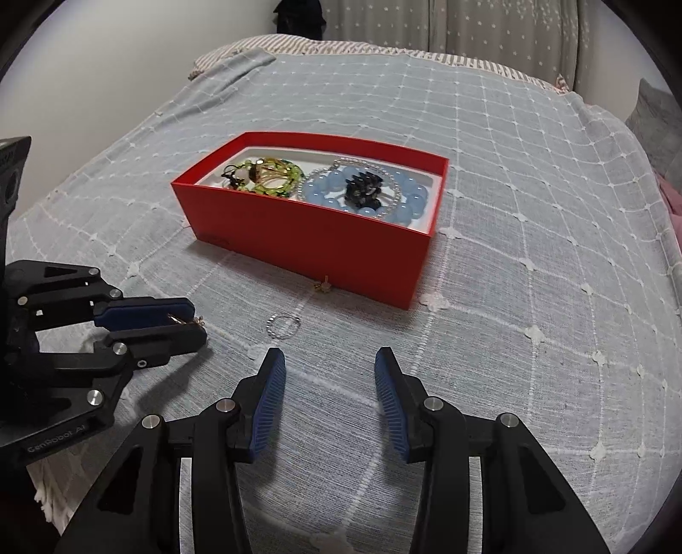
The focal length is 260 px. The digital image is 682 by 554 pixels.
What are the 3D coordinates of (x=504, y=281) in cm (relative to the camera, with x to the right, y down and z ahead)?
(11.9, -0.3, 15.5)

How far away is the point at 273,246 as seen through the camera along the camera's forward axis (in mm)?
156

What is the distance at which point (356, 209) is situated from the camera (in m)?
0.15

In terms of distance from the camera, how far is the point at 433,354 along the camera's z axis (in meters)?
0.13

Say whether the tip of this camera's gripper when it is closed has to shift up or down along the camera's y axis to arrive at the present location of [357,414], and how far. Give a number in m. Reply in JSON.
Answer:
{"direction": "down", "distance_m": 0.022}

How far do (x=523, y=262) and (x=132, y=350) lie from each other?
0.26m

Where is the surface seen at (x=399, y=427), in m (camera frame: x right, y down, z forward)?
(0.021, 0.044, 0.072)

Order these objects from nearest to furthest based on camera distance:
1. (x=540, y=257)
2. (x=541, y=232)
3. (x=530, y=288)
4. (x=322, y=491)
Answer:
(x=322, y=491) < (x=530, y=288) < (x=540, y=257) < (x=541, y=232)

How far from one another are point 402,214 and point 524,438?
0.12 m

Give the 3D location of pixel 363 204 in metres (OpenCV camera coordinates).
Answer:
(0.018, -0.049, 0.150)

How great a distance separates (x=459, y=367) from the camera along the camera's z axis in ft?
0.39

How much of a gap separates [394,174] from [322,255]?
0.08 metres

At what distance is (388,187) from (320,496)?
0.17 metres

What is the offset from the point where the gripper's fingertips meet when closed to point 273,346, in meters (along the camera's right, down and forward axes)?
(-0.033, -0.005, 0.006)

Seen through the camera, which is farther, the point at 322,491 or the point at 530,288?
the point at 530,288

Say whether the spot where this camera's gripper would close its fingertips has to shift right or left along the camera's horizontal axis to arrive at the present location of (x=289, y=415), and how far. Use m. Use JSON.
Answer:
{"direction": "left", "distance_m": 0.022}

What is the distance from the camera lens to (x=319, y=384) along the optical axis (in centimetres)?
12.1

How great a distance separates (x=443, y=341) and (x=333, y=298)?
6.9 centimetres

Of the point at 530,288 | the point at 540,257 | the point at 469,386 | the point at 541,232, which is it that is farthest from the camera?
the point at 541,232

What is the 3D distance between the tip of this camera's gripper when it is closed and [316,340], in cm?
1.5

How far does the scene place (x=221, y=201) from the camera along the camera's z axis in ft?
0.47

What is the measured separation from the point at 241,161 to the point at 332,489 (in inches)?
9.39

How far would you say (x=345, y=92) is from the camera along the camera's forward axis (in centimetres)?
55.2

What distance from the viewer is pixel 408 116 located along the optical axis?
0.42 metres

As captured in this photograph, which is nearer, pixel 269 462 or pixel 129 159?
pixel 269 462

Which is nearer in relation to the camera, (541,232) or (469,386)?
(469,386)

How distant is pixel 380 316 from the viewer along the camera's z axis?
5.69 inches
